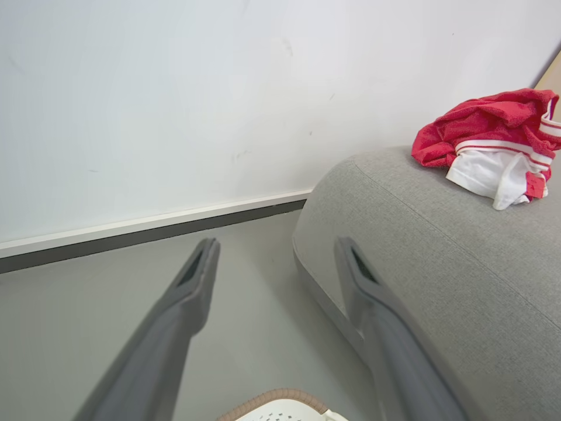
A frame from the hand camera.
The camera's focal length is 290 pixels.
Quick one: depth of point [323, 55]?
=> That's 61.9 cm.
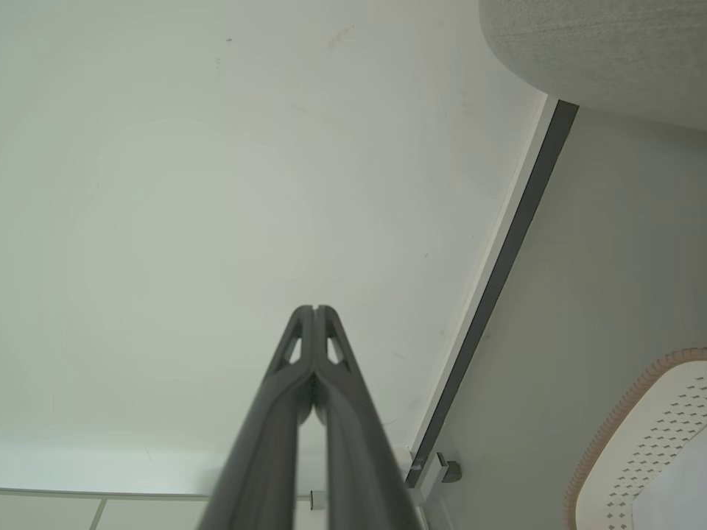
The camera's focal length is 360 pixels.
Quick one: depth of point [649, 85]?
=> That's 23.8 cm.
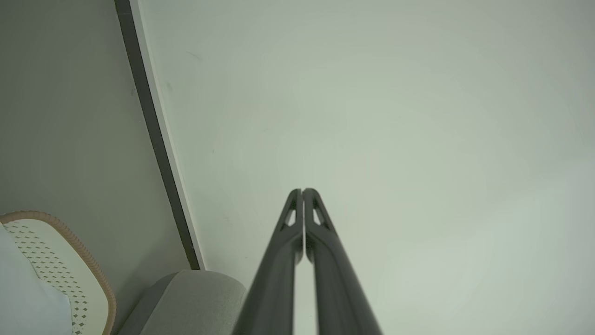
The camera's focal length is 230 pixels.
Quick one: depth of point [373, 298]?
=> That's 105.7 cm.
